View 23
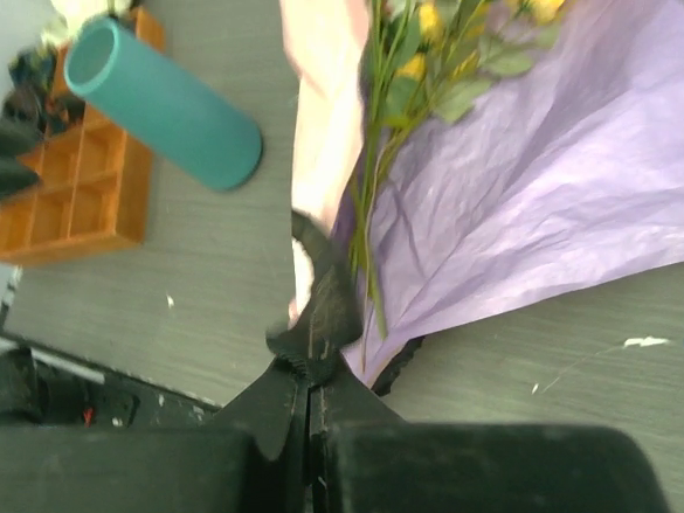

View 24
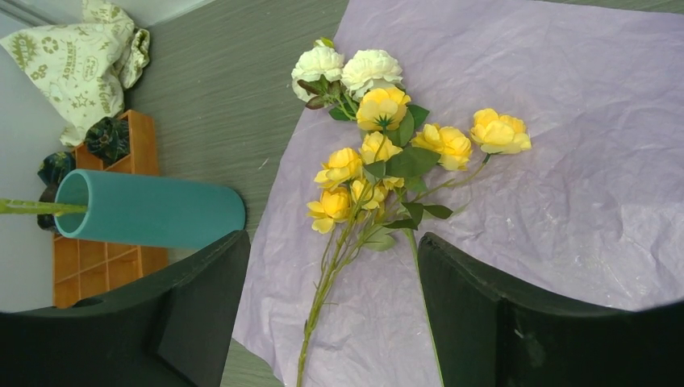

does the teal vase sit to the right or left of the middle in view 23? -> Left
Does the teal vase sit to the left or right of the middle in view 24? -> Left
